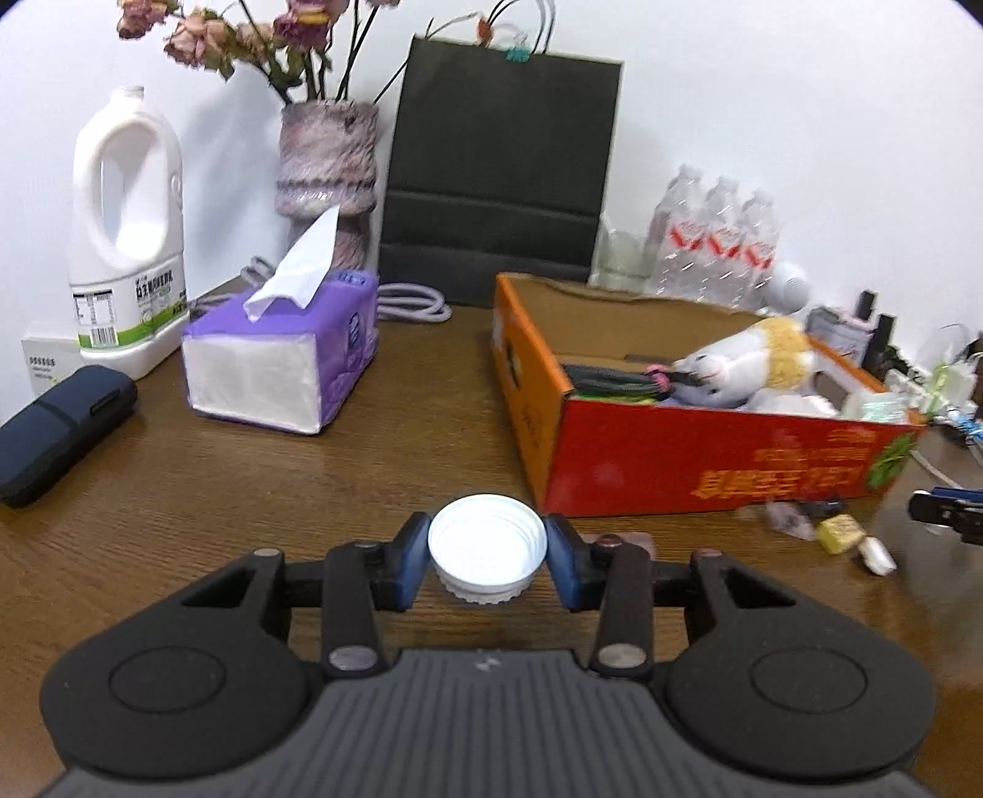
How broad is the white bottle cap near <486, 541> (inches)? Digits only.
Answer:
1.3
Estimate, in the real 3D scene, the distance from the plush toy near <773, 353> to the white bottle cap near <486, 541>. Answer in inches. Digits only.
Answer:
11.7
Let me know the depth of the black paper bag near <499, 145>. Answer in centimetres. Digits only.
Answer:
46.0
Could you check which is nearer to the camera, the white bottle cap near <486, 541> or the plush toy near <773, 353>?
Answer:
white bottle cap
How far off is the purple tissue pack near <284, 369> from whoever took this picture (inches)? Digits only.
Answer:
9.6
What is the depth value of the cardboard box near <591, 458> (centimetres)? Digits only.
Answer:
21.0
